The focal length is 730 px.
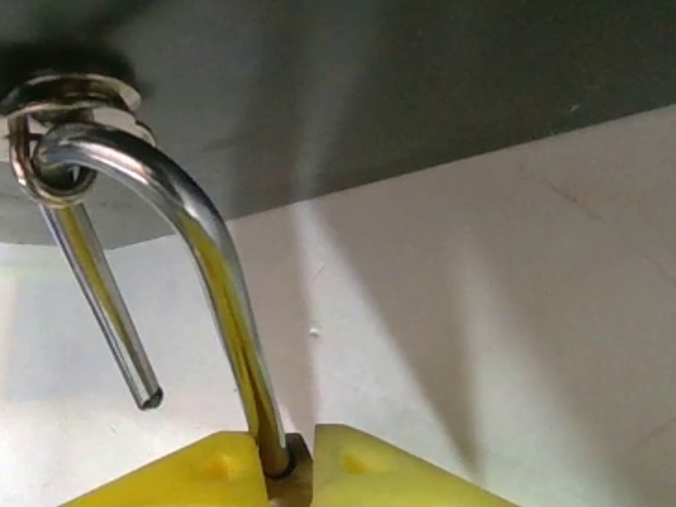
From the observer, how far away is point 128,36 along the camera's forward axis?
0.216 ft

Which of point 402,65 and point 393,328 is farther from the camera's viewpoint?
point 393,328

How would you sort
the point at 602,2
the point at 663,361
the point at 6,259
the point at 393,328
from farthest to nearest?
the point at 6,259
the point at 393,328
the point at 663,361
the point at 602,2

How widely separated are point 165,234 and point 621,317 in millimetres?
112

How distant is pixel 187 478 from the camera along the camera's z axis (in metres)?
0.08

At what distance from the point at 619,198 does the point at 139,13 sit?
0.06 m

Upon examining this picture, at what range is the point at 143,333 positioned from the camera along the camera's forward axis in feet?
0.58

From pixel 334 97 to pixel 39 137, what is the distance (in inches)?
1.28

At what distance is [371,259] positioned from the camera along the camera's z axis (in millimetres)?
118

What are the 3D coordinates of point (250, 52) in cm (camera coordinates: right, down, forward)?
(-0.9, -2.0, 7.0)

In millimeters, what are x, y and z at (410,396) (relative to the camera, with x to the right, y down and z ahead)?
(10, 21, 110)

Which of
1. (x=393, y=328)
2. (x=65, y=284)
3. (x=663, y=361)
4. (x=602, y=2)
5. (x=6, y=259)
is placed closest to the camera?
(x=602, y=2)

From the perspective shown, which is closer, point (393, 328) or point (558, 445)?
point (558, 445)

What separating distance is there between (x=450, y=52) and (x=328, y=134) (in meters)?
0.03

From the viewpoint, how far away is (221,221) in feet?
0.24

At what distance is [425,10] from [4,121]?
4.7 cm

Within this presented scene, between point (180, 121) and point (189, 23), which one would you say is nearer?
point (189, 23)

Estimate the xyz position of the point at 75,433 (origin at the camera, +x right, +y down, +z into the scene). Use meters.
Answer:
(-0.075, 0.051, 0.205)

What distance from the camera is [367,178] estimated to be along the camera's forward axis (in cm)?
11.6

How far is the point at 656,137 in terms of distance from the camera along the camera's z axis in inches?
3.32

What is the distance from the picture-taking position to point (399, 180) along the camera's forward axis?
0.375ft

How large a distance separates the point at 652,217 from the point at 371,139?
35mm

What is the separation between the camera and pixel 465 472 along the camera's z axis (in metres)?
0.10
